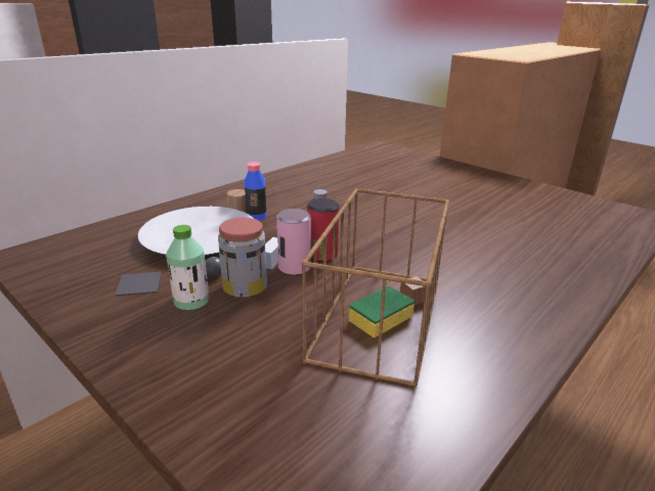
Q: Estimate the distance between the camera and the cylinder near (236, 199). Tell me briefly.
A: 1.214 m.
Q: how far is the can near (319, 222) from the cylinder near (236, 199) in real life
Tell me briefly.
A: It comes to 0.314 m.
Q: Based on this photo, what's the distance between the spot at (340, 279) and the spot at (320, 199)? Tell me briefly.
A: Close to 0.202 m.
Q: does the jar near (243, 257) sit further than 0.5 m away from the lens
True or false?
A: true
